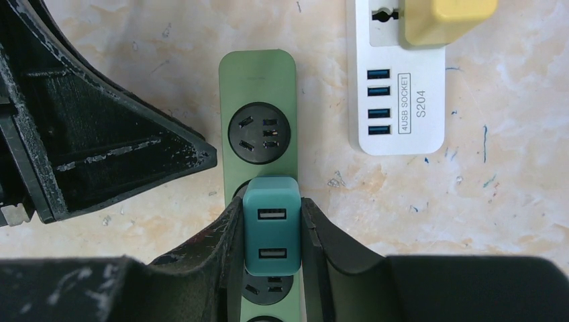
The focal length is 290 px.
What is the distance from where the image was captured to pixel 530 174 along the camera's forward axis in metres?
0.191

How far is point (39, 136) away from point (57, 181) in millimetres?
20

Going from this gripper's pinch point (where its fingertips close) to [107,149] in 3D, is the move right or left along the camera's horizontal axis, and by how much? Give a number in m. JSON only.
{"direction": "left", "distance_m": 0.081}

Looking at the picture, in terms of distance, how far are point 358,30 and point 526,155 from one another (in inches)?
5.53

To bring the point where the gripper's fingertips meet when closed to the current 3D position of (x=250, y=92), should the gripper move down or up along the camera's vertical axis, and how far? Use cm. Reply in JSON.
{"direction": "up", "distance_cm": 6.2}

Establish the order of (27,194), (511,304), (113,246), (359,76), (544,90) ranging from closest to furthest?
(511,304), (27,194), (359,76), (544,90), (113,246)

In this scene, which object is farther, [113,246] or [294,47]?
[113,246]

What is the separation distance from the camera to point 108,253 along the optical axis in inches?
8.68

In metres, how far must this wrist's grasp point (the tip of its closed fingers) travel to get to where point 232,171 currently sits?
0.041

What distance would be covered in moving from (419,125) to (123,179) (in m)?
0.161

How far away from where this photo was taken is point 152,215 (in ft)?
0.702

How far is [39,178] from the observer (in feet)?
0.386

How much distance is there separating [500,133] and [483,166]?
0.023m

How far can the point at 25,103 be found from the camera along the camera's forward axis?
11.0 centimetres

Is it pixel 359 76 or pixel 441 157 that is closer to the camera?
pixel 359 76

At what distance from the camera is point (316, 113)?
0.643 feet

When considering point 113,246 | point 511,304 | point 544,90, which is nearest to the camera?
point 511,304

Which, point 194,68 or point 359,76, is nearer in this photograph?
point 359,76

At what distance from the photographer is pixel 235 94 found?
0.558 feet

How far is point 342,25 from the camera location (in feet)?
0.618

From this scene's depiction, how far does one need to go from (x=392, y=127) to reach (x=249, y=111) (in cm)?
8.2

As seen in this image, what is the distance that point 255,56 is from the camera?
0.546 feet

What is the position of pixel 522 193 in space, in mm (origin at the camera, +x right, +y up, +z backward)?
(160, -21, -192)

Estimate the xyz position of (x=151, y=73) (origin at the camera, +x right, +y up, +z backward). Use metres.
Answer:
(-0.092, 0.062, -0.201)

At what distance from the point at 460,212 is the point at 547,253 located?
0.214 ft

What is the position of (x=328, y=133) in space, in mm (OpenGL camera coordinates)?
(30, 20, -197)

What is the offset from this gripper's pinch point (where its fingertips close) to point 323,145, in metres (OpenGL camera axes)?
(0.031, 0.033, -0.049)
